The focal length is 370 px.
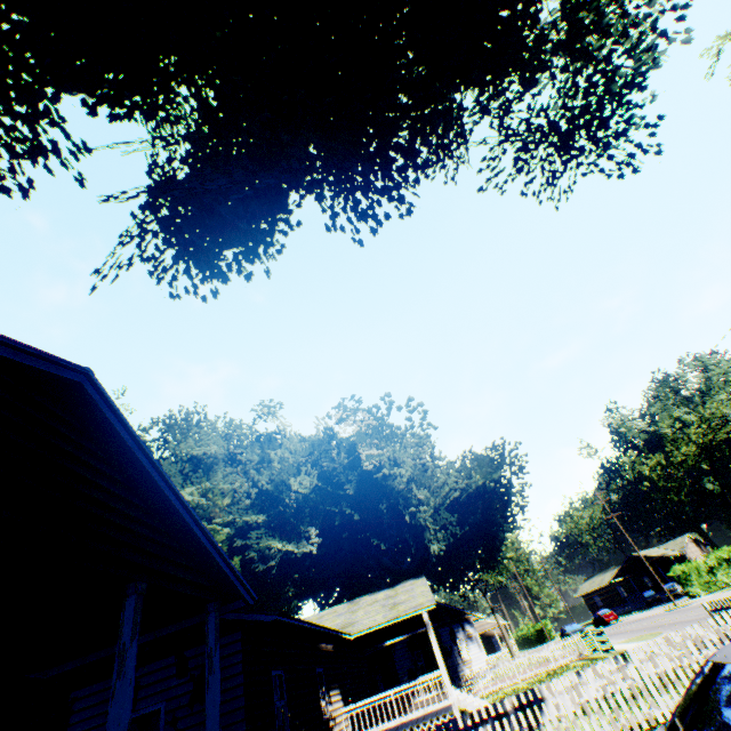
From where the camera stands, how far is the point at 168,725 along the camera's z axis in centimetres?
920

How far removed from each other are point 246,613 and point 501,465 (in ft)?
67.7

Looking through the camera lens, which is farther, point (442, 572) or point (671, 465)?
point (671, 465)

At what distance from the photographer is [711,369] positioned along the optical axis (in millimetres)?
73812

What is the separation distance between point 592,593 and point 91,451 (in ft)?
287

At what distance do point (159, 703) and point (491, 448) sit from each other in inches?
934

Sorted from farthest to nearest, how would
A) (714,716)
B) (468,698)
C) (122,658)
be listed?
(468,698)
(122,658)
(714,716)

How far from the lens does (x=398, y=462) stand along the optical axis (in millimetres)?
26906

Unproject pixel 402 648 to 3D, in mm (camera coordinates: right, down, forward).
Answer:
(2902, 22103, 28578)

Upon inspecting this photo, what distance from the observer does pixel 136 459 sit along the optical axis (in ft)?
19.3

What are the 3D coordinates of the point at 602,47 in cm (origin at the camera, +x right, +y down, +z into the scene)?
(857, -1150, 1322)

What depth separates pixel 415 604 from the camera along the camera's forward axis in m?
18.4

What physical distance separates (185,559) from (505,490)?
2465cm

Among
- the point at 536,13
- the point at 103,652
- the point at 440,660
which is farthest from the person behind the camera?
the point at 440,660

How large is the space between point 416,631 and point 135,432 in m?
28.0

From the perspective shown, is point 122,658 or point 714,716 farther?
point 122,658

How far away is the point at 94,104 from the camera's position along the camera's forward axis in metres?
10.8

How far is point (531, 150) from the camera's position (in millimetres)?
12773

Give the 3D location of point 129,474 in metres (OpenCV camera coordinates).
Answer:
(-3.95, 1.83, 6.12)

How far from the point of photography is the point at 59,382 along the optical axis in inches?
205

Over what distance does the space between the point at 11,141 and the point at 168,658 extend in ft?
45.4

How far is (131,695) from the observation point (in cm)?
493

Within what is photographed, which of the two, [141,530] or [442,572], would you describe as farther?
[442,572]
